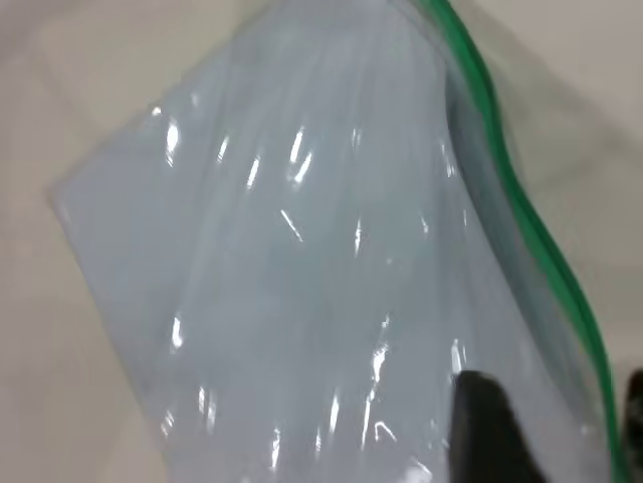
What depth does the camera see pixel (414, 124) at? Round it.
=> 11in
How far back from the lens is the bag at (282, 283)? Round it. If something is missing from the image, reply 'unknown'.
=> 12in
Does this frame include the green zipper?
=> yes
